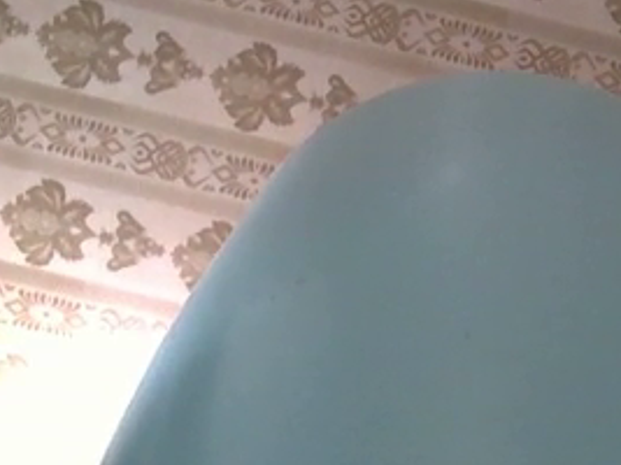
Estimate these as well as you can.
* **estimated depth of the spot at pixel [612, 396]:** 2.6 inches
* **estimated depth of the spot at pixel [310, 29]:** 28.0 inches
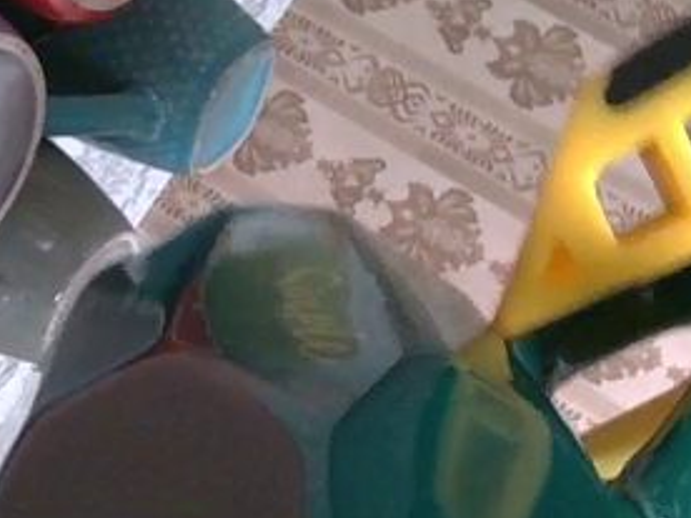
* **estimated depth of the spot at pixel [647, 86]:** 4.8 inches
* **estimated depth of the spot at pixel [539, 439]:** 3.3 inches
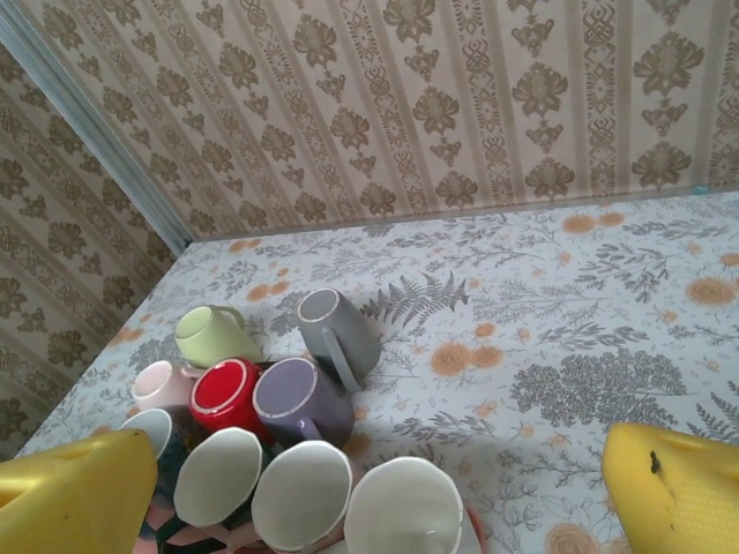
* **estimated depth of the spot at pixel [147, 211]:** 37.3 inches
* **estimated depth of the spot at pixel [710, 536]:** 2.6 inches
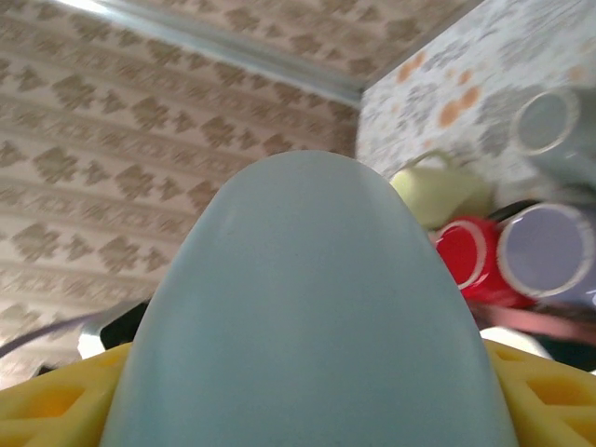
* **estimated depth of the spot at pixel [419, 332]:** 2.6 inches
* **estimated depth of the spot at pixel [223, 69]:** 30.5 inches
